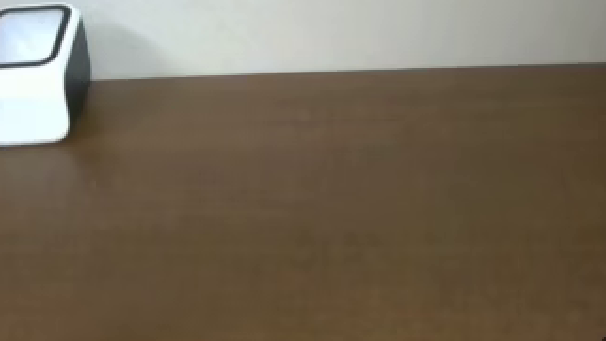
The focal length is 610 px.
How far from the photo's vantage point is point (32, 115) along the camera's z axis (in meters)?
0.497

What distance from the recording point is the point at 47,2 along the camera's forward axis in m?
0.589

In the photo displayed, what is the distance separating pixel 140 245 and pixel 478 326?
0.210 metres

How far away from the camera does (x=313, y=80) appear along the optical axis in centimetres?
61.2

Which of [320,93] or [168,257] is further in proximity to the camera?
[320,93]

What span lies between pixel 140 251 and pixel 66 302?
5.7 centimetres

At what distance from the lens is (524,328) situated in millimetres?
328

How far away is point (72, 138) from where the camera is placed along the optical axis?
521 mm

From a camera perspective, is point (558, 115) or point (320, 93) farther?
point (320, 93)

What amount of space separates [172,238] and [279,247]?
0.236ft

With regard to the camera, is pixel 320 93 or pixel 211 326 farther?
pixel 320 93

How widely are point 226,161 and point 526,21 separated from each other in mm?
336

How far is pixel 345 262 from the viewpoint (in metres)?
0.376

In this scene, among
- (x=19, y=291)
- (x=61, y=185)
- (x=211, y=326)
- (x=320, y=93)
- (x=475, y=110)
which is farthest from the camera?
(x=320, y=93)

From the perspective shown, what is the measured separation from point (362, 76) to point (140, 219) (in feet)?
0.963

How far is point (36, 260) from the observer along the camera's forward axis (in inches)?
15.02

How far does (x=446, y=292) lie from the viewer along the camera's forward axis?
35.2 centimetres

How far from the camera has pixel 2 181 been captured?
46.3cm

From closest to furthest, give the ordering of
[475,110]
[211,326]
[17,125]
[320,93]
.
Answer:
1. [211,326]
2. [17,125]
3. [475,110]
4. [320,93]

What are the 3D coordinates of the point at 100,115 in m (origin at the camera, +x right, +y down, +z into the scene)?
(-0.189, -0.051, 0.560)

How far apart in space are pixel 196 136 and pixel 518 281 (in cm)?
28.2

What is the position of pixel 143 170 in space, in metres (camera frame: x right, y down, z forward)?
(-0.125, 0.000, 0.474)

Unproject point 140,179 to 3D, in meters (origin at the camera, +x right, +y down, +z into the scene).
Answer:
(-0.124, 0.007, 0.460)
